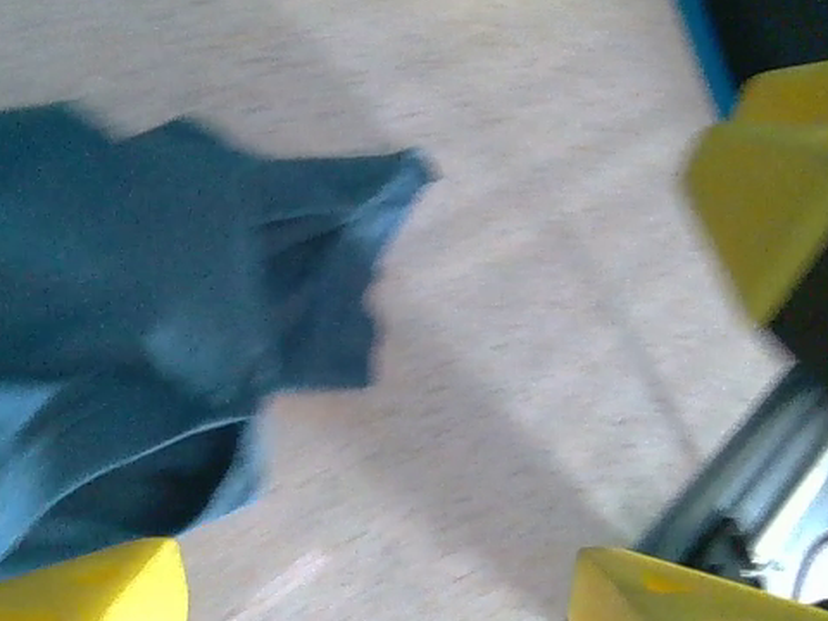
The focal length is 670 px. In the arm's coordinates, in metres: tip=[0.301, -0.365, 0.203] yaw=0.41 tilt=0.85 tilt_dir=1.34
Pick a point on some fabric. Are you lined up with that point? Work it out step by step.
Fabric: pixel (62, 313)
Going straight down, the gripper lands at: (104, 501)
Gap right in the image ≈ -0.022 m
Gap up in the image ≈ 0.060 m
Image right, in the arm's axes = (cos(yaw), sin(yaw)) = (cos(0.41), sin(0.41)) = (0.917, 0.399)
Image up, in the arm's axes = (-sin(yaw), cos(yaw)) = (-0.399, 0.917)
Move = gap right * image right + gap up * image up = -0.022 * (0.917, 0.399) + 0.060 * (-0.399, 0.917) = (-0.044, 0.046) m
Target = tip + move = (0.301, -0.365) + (-0.044, 0.046) = (0.257, -0.319) m
Distance to move = sqrt((-0.044)^2 + 0.046^2) = 0.064 m
Lined up (within 0.02 m)? 0.064 >= 0.02, so no
